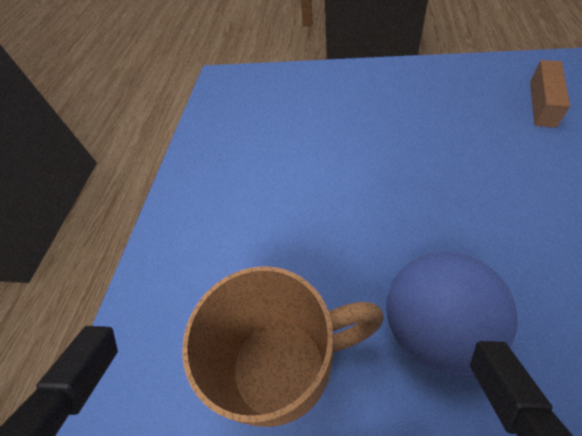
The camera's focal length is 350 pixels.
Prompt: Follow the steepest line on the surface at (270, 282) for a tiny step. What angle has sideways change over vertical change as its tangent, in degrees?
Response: 1 degree

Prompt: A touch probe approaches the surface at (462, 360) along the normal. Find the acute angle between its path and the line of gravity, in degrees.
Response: 64 degrees

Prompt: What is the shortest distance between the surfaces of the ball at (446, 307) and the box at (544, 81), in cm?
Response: 18.4 cm

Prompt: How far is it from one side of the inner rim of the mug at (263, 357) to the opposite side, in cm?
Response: 6.6 cm

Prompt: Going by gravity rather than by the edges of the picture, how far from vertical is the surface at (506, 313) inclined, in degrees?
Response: 49 degrees

